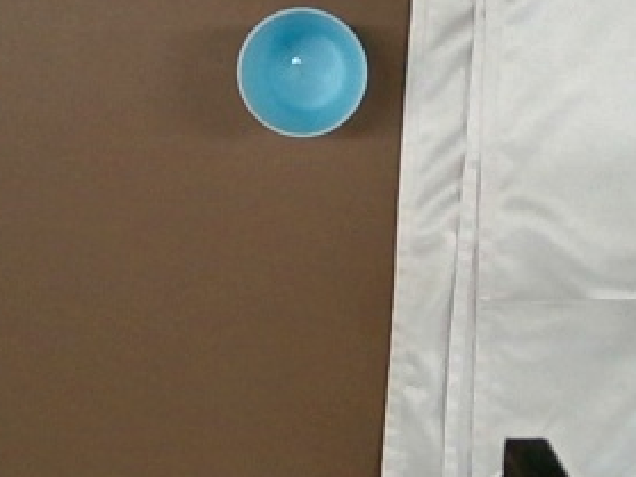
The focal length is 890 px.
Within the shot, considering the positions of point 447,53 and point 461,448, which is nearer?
point 447,53

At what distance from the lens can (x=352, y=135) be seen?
23.83 inches

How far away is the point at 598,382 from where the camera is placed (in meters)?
0.63

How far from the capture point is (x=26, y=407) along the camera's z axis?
649mm

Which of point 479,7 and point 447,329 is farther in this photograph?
point 447,329

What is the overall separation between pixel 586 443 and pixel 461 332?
0.12 metres

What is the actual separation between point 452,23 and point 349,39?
0.09 m

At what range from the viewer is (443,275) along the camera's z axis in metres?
0.62

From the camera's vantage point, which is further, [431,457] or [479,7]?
[431,457]

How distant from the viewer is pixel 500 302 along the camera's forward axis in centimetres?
61.9

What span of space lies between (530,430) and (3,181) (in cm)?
40.9

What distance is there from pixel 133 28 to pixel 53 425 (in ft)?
0.95

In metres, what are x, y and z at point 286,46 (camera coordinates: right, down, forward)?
(-0.021, -0.128, 0.582)

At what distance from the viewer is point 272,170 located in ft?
2.01

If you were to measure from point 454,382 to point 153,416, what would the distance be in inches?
8.47

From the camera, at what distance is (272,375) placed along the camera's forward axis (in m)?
0.64

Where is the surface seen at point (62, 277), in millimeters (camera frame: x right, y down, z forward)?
(-181, 27, 630)

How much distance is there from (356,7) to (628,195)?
0.22 meters

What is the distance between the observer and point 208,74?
1.972ft

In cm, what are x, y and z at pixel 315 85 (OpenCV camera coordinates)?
(-0.2, -10.4, 59.0)

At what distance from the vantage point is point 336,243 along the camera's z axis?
0.62m
